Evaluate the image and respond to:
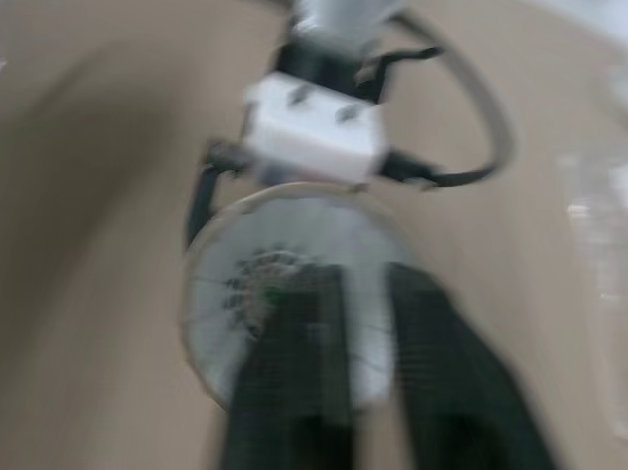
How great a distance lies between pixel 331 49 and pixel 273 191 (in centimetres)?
10.4

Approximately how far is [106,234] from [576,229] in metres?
0.39

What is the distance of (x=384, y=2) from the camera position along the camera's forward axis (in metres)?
0.19

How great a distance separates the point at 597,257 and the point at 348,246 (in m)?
0.38

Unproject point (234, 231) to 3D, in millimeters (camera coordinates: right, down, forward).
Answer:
(-21, -1, 117)

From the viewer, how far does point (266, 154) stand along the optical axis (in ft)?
0.50

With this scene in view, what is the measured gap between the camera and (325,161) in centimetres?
15.1

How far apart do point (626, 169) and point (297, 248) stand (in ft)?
1.52

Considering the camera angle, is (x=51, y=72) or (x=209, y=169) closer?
(x=209, y=169)

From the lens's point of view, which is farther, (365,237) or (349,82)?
(349,82)

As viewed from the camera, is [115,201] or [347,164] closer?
[347,164]

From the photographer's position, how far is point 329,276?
0.09 m

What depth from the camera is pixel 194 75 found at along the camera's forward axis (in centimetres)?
31.4

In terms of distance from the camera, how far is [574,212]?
0.42 metres

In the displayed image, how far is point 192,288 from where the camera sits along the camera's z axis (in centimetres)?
11.1

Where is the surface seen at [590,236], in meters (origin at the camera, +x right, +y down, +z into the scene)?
(0.261, 0.002, 0.414)

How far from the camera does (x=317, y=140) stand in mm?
147
